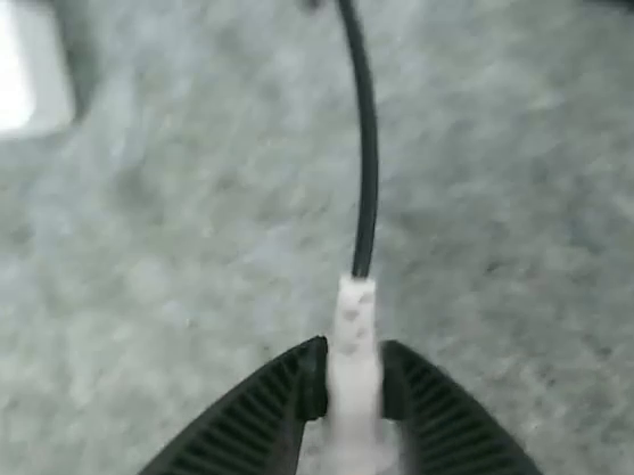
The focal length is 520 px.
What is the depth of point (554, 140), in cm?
15.3
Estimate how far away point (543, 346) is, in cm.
16.4
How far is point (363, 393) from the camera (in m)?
0.120
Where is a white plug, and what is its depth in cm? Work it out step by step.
Position in the image: (355, 375)
Edges: (327, 397), (381, 393)
Size in the image = √((381 − 327)² + (397 − 393)²) = 54 px
Physical size ≈ 1.3 cm
Distance from the camera = focal length × physical size / size in the image = 520 × 1.3 / 54 = 12.5 cm
